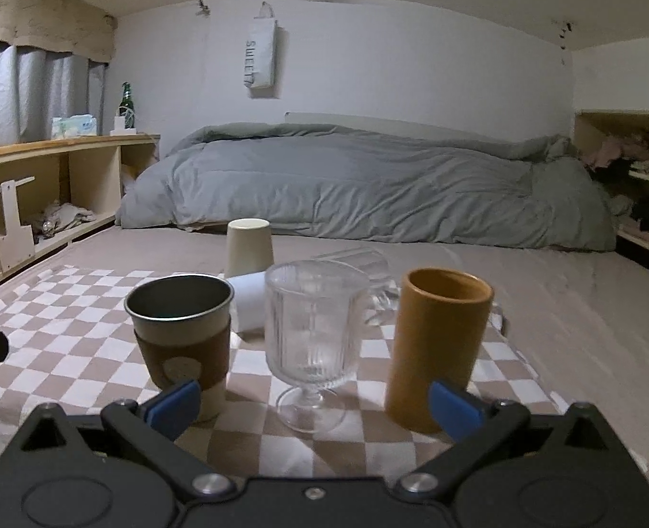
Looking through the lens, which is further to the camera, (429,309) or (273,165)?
(273,165)

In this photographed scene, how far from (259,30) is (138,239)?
92.2cm

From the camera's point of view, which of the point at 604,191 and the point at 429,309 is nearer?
the point at 429,309

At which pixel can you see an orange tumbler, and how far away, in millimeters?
(436, 349), 230 millimeters

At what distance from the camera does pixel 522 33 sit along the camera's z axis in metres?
1.20

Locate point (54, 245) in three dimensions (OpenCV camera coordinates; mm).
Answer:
(-737, -66, 765)

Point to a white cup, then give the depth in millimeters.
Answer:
(251, 299), 368 millimeters

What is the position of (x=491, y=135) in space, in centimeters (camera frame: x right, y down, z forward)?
(73.5, -57.7, 137.3)

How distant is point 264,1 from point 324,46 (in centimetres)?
34.0

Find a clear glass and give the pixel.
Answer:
[359,263]

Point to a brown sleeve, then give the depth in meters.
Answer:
(155, 361), 0.223 meters

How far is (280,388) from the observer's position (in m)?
0.30

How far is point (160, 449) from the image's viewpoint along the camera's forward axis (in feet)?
0.20

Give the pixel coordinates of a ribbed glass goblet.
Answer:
[313,339]

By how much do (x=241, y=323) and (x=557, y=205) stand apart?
4.115 ft

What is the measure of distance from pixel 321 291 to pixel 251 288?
13.9cm

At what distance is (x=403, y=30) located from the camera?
1.24 meters

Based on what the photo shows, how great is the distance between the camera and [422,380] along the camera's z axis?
242mm

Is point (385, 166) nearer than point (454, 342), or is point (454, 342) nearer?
point (454, 342)

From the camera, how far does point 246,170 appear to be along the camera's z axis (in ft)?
3.62

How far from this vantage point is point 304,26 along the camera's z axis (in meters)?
1.24

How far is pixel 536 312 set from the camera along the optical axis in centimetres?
63.4

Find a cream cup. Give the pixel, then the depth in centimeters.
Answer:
(247, 253), 44.3 centimeters
